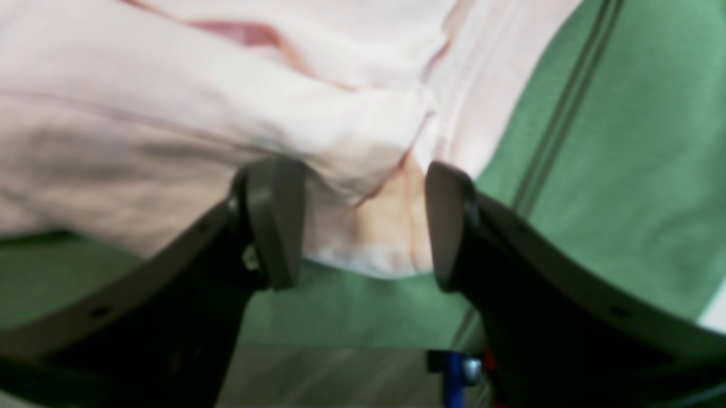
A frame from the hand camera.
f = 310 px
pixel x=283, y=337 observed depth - 0.179m
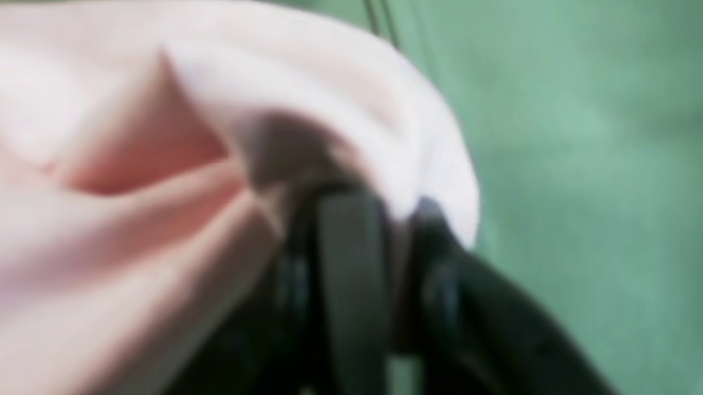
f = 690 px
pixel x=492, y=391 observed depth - 0.076m
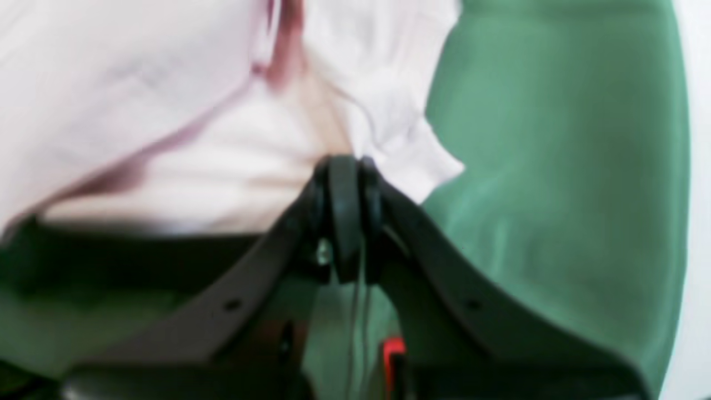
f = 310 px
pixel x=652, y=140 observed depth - 0.164m
